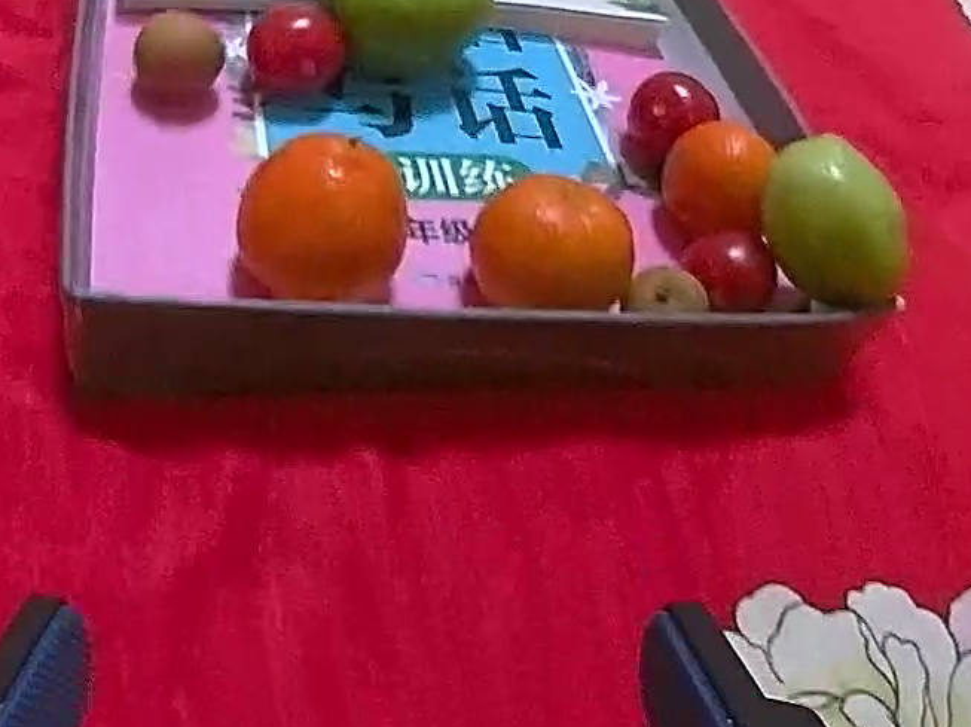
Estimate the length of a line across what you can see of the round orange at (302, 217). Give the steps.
True span ≈ 3.9 cm
Opposite edges: (237, 217), (408, 217)
Span in pixels = 408 - 237 = 171 px
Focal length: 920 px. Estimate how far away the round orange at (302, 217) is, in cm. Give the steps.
Depth = focal length · true span / span in pixels = 920 · 3.9 / 171 = 21.0 cm
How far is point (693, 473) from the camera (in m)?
0.228
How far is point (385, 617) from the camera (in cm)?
19.2
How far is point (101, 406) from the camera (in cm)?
20.0
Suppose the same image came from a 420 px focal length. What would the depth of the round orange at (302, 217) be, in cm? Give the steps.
Depth = focal length · true span / span in pixels = 420 · 3.9 / 171 = 9.6 cm
